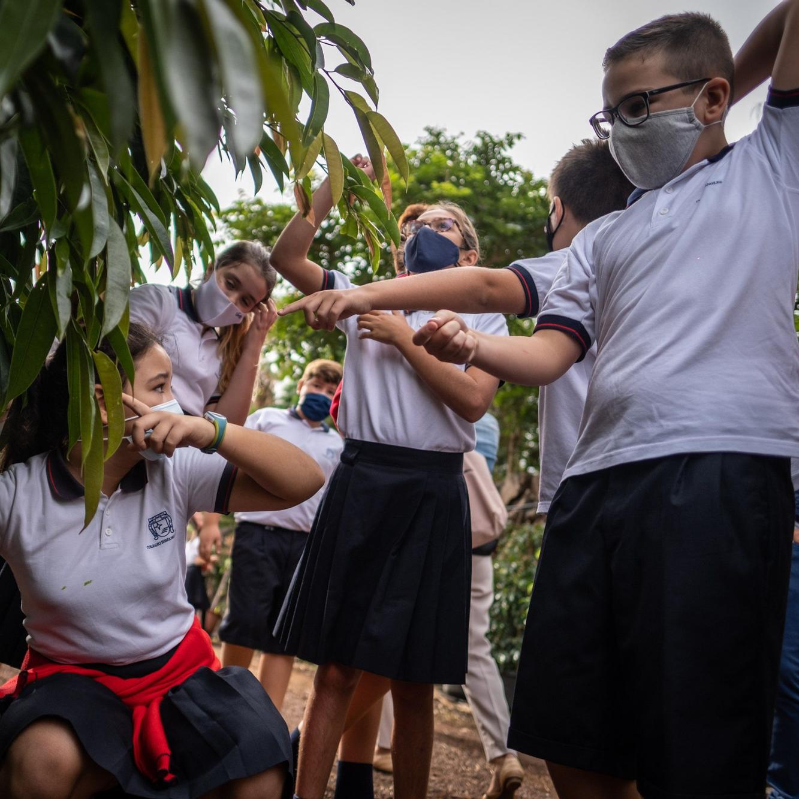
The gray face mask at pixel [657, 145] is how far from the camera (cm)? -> 147.9 centimeters
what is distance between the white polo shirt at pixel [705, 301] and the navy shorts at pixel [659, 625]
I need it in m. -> 0.365 meters
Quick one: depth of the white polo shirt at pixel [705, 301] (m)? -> 1.371 meters
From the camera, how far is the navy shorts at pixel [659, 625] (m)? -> 1.317 meters
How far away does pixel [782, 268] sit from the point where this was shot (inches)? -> 53.9 inches
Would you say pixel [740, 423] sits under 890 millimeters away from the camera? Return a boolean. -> false
